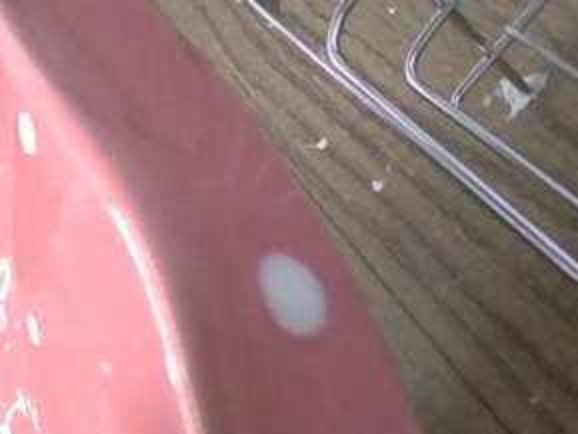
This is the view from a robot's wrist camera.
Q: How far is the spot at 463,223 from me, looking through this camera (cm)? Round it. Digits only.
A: 26
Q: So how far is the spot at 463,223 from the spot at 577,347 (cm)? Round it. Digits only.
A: 6
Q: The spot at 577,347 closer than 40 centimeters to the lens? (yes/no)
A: Yes.
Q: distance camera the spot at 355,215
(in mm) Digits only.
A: 290
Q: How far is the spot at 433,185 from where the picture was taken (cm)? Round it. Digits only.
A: 28
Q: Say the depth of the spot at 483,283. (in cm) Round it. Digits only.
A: 25
